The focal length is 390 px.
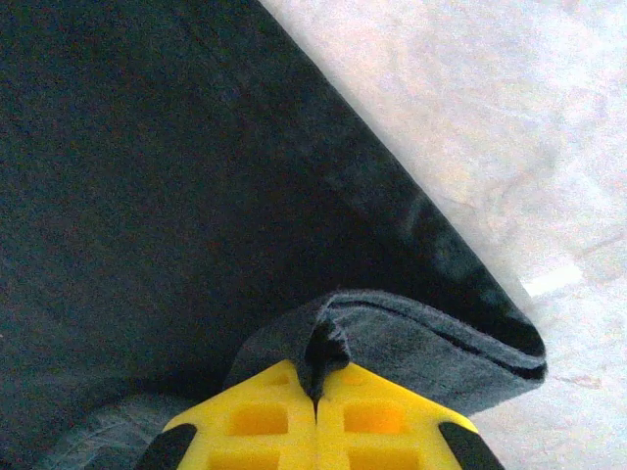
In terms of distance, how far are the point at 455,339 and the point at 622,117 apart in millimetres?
75

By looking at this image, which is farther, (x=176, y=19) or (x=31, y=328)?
(x=31, y=328)

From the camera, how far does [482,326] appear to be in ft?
0.43

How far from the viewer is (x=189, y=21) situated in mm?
123

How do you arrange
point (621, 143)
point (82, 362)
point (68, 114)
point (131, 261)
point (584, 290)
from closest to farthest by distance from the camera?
point (621, 143) → point (584, 290) → point (68, 114) → point (131, 261) → point (82, 362)

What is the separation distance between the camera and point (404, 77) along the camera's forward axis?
0.361 ft

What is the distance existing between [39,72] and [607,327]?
0.23 metres

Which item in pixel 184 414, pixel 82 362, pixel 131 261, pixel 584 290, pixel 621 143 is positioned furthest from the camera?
pixel 82 362

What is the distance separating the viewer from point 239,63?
0.12 meters

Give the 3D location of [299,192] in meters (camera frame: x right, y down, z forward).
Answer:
(-0.003, -0.016, 0.138)

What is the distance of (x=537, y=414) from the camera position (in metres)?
0.15

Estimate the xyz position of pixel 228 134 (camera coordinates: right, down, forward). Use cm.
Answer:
(-2.9, -3.7, 13.8)

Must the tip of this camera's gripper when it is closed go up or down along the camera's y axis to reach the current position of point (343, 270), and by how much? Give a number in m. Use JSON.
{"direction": "up", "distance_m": 0.022}

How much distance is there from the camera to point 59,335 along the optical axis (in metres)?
0.23

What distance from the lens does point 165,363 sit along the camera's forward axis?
0.21 m

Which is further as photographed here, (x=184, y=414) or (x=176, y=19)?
(x=176, y=19)

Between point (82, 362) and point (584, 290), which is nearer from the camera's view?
point (584, 290)

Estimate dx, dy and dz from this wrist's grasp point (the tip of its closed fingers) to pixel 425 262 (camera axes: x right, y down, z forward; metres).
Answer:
(0.038, -0.026, 0.038)

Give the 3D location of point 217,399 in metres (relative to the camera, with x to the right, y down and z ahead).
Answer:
(-0.017, 0.030, 0.071)

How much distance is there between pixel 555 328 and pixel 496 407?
1.78 inches

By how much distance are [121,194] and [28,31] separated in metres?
0.07

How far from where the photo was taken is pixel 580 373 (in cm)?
13.3

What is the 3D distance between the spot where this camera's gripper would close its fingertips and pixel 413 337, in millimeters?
42

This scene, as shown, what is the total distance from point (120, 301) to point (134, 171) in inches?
3.06

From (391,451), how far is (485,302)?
0.282 feet

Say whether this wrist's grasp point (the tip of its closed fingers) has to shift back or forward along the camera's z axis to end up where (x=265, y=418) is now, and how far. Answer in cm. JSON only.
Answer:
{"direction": "back", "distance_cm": 2.2}

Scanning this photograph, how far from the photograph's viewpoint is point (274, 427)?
71 mm
